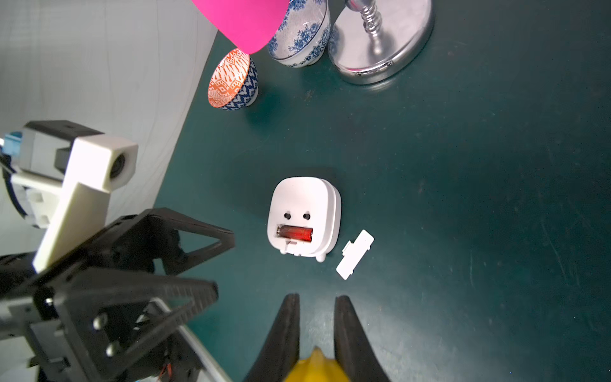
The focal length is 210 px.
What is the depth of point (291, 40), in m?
0.34
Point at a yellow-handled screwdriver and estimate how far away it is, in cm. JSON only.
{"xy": [315, 366], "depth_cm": 6.1}
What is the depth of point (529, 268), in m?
0.18
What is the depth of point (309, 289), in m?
0.28
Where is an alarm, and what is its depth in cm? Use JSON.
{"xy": [304, 211], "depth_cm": 26.5}
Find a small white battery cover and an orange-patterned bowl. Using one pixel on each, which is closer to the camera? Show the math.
Small white battery cover: at (355, 254), depth ~ 25.7 cm
Orange-patterned bowl: at (231, 79), depth ~ 42.9 cm
Comparison: 25.7 < 42.9
Closer to the camera: small white battery cover
